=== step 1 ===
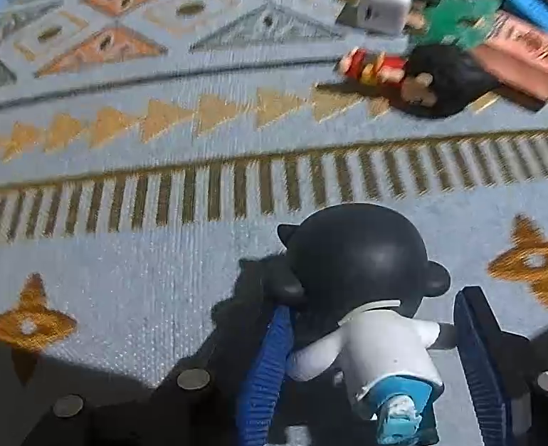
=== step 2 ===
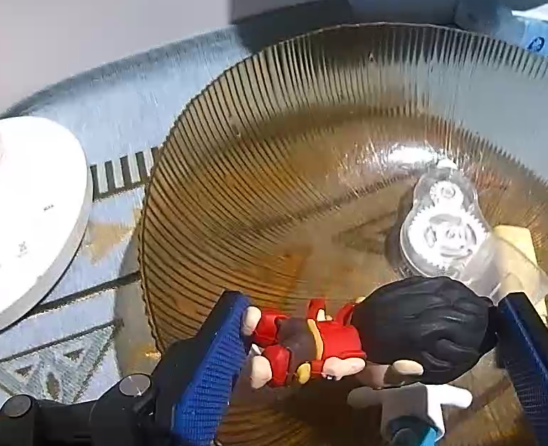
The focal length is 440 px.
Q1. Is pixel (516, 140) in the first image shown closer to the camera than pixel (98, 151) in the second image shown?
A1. Yes

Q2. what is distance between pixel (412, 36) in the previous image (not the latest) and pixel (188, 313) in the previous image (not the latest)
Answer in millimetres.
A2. Around 189 millimeters

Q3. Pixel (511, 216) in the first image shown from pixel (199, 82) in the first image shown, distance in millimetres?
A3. Around 158 millimeters

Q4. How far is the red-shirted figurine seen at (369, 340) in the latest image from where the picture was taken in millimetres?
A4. Around 105 millimeters

